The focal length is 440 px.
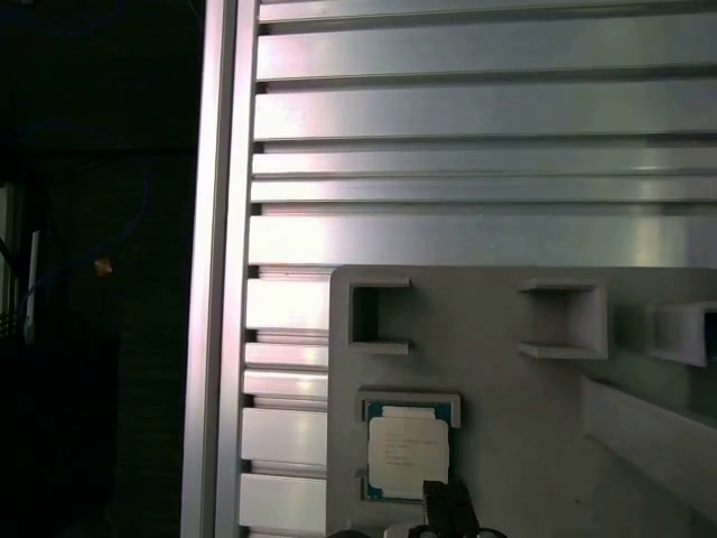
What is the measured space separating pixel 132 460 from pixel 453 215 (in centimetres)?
107.2

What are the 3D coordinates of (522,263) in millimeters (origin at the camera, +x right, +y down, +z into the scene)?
(94, -6, 254)

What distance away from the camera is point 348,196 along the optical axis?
26.9 centimetres

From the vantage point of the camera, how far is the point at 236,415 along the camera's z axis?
0.269m

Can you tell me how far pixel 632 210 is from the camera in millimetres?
250

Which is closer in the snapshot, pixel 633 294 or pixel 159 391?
pixel 633 294

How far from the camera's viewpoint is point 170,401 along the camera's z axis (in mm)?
1026

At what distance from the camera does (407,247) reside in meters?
0.262

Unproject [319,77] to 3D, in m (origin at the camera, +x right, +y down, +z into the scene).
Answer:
(-0.024, -0.122, 0.274)

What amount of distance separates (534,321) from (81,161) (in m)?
1.192

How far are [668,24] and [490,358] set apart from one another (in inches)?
8.49

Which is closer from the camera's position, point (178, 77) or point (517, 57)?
point (517, 57)

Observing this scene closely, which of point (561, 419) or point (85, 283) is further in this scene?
point (85, 283)

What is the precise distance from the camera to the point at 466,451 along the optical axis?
24.7cm

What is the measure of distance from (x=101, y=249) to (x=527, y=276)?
1.087 meters

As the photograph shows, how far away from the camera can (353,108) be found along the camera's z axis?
0.271 meters

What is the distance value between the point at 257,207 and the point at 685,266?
0.252 meters

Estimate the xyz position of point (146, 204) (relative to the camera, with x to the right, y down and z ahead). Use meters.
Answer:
(-0.511, -0.169, 1.059)

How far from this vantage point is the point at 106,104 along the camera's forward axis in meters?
1.093

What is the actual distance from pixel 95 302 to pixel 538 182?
3.581 ft

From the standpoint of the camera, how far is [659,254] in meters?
0.246
